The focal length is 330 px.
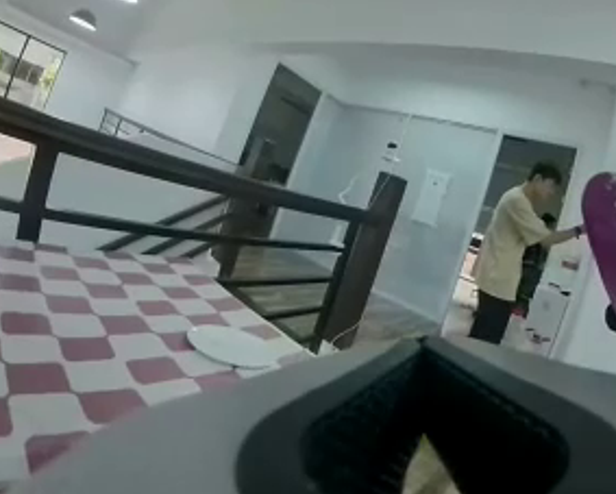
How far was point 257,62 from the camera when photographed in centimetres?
364.4

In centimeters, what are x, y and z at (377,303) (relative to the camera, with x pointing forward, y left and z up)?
(388.9, -79.9, -68.7)

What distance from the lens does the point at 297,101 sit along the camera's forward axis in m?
4.495

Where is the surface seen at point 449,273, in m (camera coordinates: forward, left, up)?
(3.676, -1.642, -0.354)

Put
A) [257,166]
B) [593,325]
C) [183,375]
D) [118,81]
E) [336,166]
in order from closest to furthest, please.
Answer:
[183,375] → [593,325] → [257,166] → [336,166] → [118,81]

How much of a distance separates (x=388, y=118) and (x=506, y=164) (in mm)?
1756

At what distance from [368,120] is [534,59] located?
124.58 inches

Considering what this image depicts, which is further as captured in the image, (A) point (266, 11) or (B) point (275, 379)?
(A) point (266, 11)

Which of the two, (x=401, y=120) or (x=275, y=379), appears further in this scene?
(x=401, y=120)

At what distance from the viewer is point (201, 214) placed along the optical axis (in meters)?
2.831

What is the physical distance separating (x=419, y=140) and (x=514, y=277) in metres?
2.599

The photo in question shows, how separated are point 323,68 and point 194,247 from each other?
293.9 centimetres

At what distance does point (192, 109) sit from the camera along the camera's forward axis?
411.0 cm

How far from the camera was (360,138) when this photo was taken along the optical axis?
4496 mm

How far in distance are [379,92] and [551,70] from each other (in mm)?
3005

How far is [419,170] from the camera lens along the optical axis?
392.7 centimetres

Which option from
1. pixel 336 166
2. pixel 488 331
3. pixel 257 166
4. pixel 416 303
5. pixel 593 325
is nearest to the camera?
pixel 593 325

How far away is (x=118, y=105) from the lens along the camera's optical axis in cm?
586.9

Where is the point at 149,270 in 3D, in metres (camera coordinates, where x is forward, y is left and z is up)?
(0.915, 0.430, -0.072)

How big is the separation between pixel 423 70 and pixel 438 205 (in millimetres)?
1816

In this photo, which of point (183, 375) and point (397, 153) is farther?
point (397, 153)

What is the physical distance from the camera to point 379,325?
3235mm

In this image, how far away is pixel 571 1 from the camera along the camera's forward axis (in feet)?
3.713
